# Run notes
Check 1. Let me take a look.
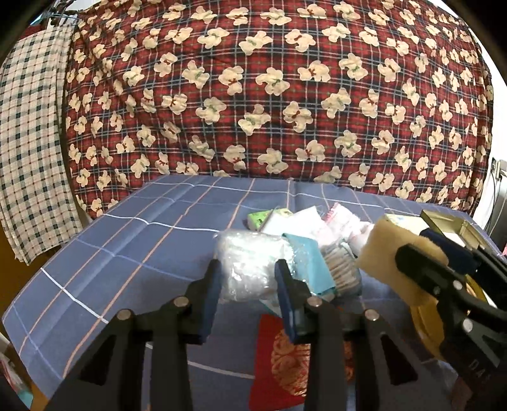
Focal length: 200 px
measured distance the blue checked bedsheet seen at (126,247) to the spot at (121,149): 46.5 centimetres
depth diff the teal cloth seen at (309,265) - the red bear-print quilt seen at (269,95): -22.8 centimetres
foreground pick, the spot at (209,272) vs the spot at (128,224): the spot at (209,272)
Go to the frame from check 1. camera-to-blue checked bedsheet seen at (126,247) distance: 24.2 centimetres
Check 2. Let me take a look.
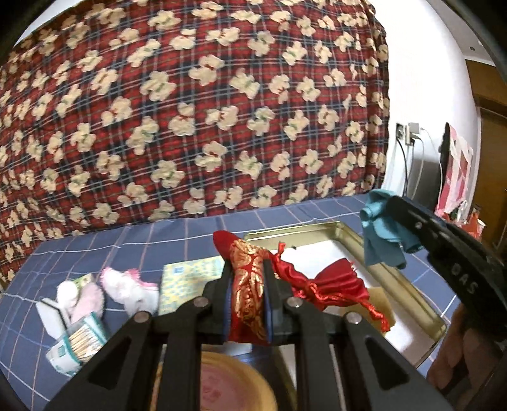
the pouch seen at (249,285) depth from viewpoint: 9.1 centimetres
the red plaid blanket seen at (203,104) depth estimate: 36.6 centimetres
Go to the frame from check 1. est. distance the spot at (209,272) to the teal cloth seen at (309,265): 8.6 centimetres
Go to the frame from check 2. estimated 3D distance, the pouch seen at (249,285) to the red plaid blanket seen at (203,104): 40.4 centimetres
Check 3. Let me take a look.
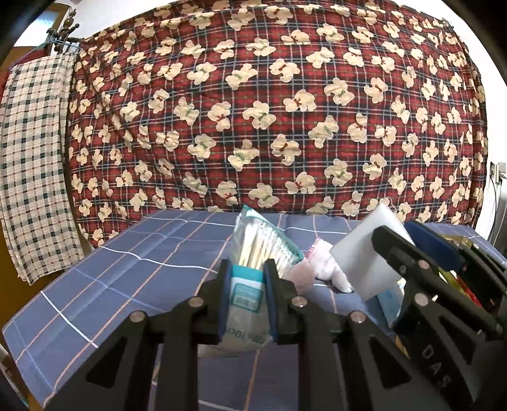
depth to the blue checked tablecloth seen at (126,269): 27.3 centimetres
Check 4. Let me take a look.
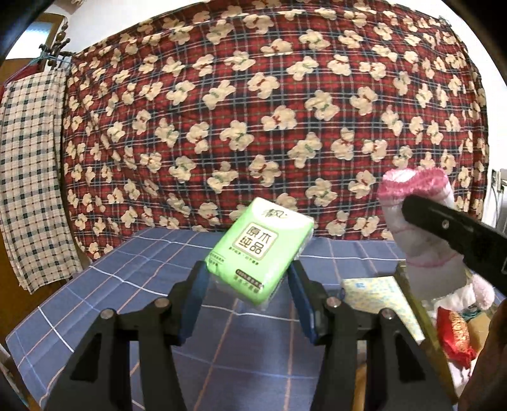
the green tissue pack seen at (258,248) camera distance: 11.6 centimetres
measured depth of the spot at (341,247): 42.9 centimetres
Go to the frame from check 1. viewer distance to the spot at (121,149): 52.6 centimetres
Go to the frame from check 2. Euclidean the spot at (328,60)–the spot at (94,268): 78.8 centimetres
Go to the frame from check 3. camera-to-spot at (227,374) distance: 13.1 centimetres
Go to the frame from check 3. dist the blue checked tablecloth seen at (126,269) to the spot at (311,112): 49.6 centimetres
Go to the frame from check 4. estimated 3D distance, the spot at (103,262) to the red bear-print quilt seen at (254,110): 50.0 centimetres
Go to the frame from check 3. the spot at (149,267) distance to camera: 28.4 centimetres
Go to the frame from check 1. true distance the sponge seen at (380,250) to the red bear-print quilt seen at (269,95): 40.4 centimetres
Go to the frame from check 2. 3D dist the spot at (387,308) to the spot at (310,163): 44.4 centimetres
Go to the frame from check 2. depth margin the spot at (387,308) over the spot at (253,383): 5.3 centimetres
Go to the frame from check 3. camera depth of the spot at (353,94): 35.0 centimetres
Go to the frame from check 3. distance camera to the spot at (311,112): 38.7 centimetres
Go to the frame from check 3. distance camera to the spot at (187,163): 48.6 centimetres
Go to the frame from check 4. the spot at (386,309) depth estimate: 6.4 centimetres
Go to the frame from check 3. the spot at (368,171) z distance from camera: 42.7 centimetres
